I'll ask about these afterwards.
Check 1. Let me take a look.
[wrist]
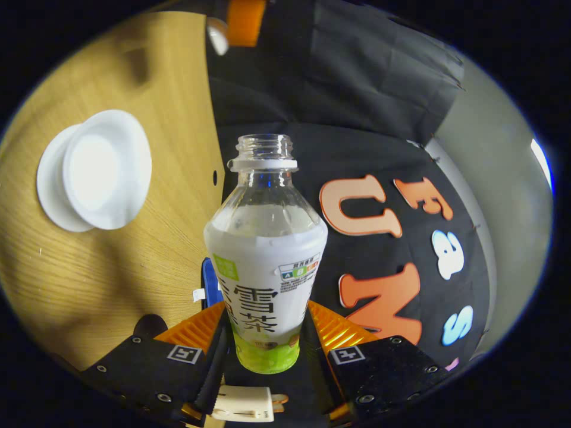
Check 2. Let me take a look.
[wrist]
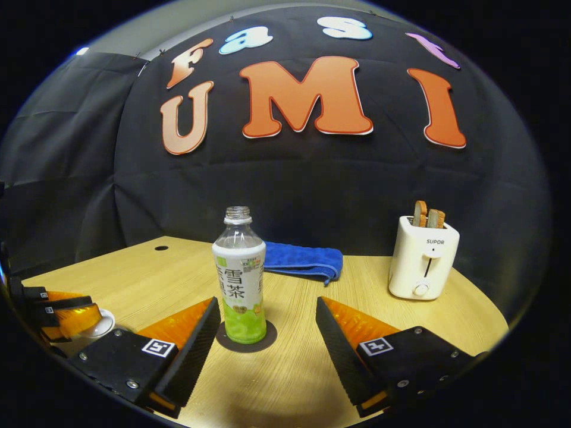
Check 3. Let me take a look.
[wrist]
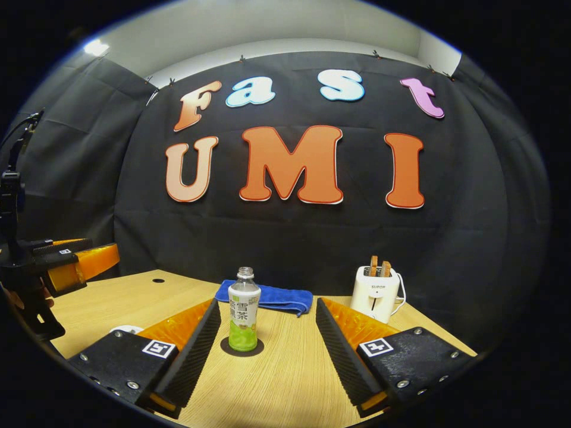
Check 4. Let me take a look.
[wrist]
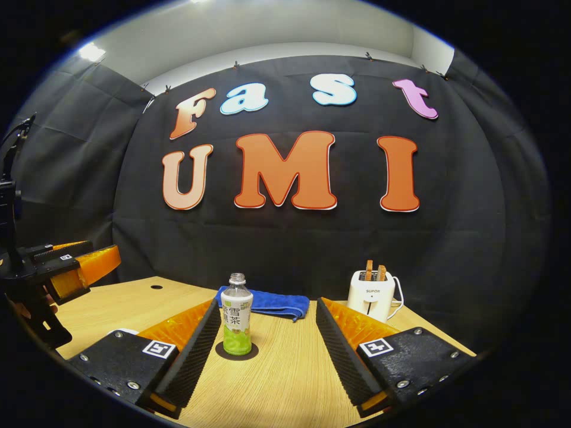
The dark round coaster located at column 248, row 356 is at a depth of 295 millimeters.
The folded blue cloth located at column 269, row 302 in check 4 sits 588 millimeters from the camera.
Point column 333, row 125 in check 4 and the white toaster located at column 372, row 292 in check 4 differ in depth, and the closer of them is the white toaster located at column 372, row 292 in check 4.
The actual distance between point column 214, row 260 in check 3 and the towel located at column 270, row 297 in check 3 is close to 295 millimeters.
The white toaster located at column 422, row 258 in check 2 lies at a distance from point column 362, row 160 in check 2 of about 307 millimeters.
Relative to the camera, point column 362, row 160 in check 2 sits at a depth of 450 millimeters.
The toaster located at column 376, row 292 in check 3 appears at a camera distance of 399 millimeters.
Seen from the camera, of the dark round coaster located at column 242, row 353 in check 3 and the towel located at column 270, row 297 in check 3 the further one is the towel.
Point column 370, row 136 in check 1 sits 983 millimeters from the camera.
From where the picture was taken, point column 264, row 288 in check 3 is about 650 millimeters away.
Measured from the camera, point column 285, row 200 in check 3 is 660 millimeters away.
